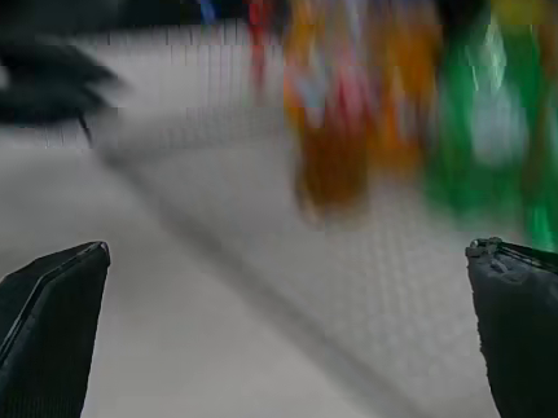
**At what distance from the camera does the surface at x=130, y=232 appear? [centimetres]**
29.1

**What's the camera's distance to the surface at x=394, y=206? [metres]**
0.333

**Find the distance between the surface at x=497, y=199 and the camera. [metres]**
0.338

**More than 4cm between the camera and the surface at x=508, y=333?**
Yes.

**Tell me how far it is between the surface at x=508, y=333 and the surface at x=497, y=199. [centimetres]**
27.3

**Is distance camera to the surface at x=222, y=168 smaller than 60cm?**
Yes.

